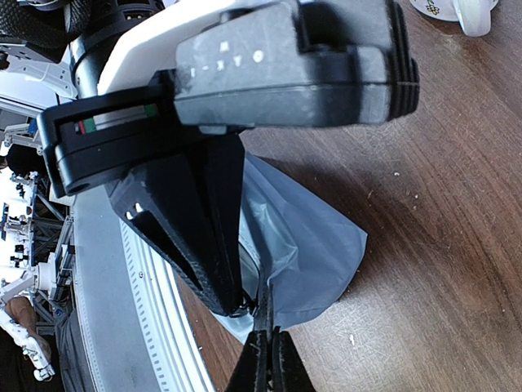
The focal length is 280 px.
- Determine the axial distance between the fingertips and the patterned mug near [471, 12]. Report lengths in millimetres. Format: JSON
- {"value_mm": 71}
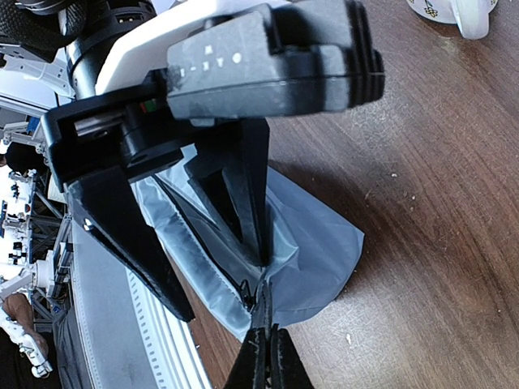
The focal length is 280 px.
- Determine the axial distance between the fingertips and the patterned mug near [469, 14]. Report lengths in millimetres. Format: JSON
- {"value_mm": 70}
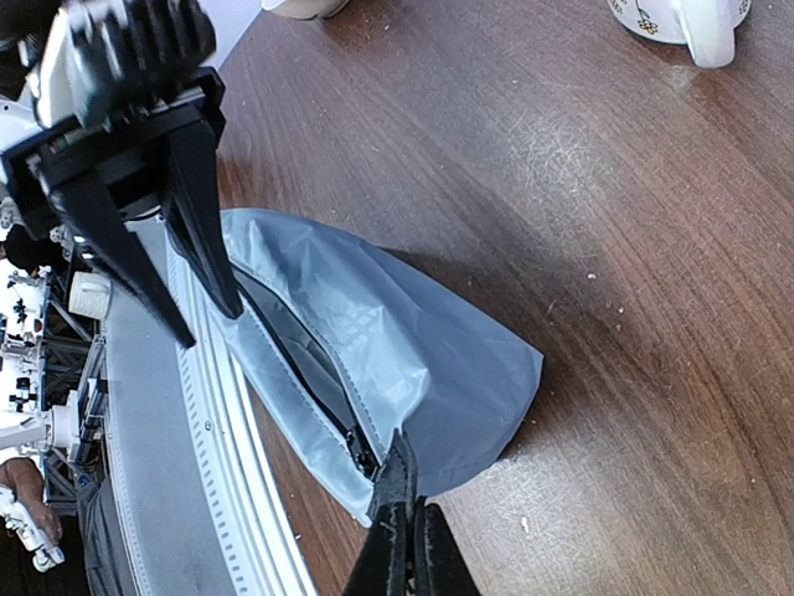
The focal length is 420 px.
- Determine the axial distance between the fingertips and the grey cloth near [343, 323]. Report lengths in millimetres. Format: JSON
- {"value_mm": 79}
